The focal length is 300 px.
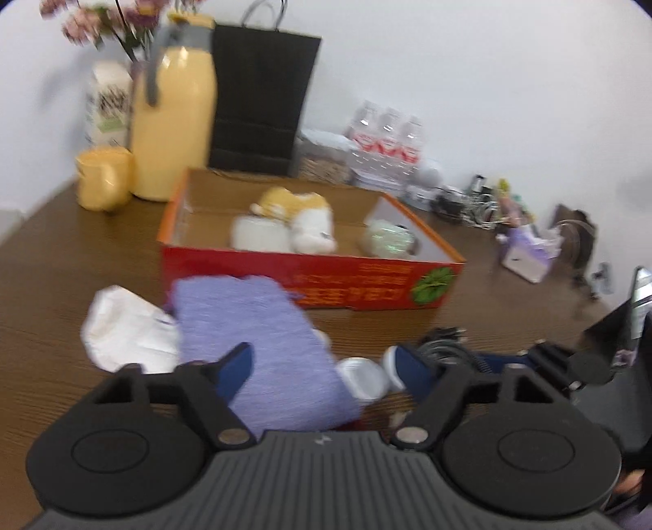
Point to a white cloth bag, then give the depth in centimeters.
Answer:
(131, 334), 20.6 centimeters

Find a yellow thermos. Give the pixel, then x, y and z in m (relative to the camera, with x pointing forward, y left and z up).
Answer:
[171, 122], at (0.375, 0.229, 0.224)

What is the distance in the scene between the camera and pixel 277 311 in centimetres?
21.6

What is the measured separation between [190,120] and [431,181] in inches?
23.02

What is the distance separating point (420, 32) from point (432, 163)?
0.357 m

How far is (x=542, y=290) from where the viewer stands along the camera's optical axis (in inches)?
21.21

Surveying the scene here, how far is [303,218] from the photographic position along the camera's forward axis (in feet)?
1.269

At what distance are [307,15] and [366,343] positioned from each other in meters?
0.679

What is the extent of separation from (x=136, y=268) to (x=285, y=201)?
0.220 m

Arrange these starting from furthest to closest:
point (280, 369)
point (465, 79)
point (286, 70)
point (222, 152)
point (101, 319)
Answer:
1. point (465, 79)
2. point (222, 152)
3. point (286, 70)
4. point (101, 319)
5. point (280, 369)

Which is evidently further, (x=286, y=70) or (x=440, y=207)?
(x=440, y=207)

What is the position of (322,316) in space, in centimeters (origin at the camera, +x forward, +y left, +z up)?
(30.4, 0.2, -4.4)

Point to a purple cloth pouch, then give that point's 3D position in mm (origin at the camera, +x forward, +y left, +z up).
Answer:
(261, 330), at (202, 43, -40)

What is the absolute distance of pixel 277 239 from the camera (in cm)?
33.5

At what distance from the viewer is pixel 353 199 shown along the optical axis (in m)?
0.497

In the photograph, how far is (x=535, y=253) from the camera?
0.539 metres

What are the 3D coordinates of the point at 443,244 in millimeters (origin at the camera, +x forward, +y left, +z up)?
(374, -155, 37)

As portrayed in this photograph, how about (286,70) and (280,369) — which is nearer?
(280,369)

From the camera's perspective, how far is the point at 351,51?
0.565 metres

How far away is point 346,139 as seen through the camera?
631 millimetres
